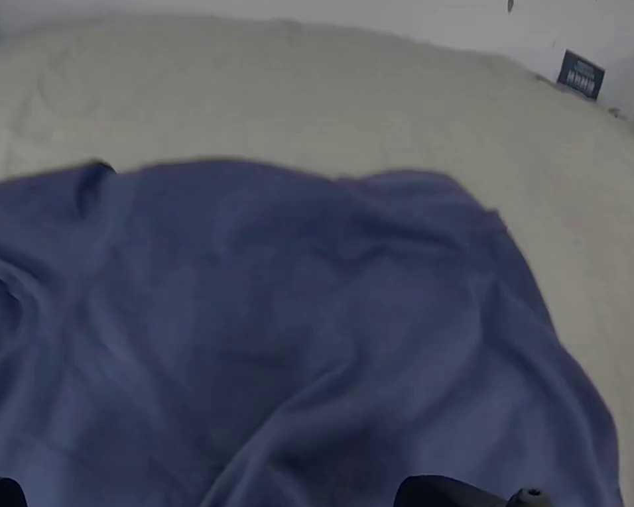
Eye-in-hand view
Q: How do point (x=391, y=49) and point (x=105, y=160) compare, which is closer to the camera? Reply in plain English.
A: Point (x=105, y=160) is nearer.
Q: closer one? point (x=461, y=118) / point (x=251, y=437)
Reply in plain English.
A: Point (x=251, y=437), it seems.
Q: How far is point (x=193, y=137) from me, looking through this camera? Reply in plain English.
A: Around 329 millimetres.
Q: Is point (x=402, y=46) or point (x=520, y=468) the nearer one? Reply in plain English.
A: Closer: point (x=520, y=468)
